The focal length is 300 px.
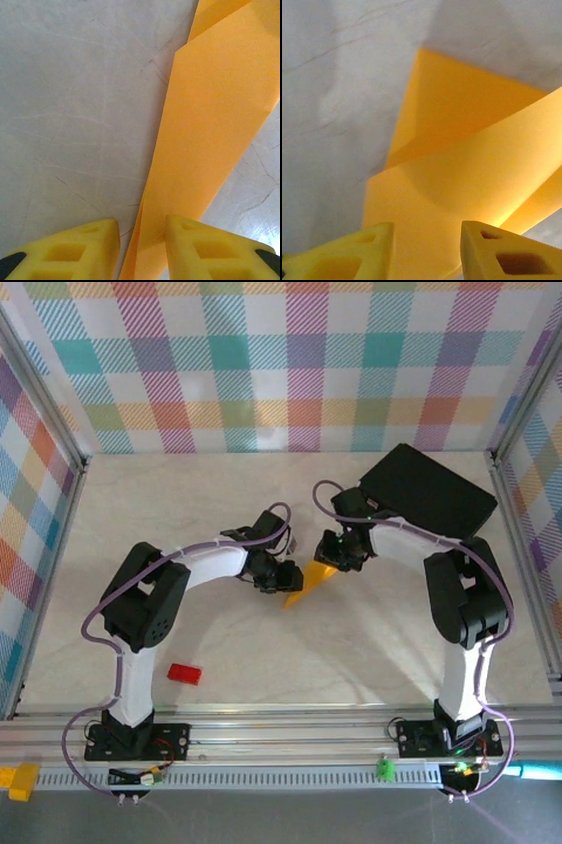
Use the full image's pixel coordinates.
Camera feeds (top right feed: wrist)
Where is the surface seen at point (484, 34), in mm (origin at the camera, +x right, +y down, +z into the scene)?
(22, -36, 99)

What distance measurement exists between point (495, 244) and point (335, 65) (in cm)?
9.9

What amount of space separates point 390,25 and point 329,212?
102 millimetres

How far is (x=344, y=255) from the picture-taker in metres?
0.072

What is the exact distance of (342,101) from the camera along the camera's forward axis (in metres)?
0.134

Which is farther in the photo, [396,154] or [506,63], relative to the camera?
[396,154]

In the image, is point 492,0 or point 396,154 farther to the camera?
point 396,154

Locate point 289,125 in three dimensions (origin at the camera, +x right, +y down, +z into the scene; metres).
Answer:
(-0.069, -0.008, 0.154)

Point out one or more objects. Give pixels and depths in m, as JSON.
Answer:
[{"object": "paper", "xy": [487, 163], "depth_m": 0.103}]

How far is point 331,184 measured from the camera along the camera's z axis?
0.500 ft

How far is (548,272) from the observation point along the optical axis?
0.065 m

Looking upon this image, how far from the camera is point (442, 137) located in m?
0.116

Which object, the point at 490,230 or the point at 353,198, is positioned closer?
the point at 490,230

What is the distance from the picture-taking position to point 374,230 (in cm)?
8.4

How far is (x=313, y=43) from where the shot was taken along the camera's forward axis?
13.2 centimetres

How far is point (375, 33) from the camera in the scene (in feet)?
0.385

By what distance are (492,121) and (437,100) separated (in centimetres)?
2.2

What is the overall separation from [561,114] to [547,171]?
0.020m
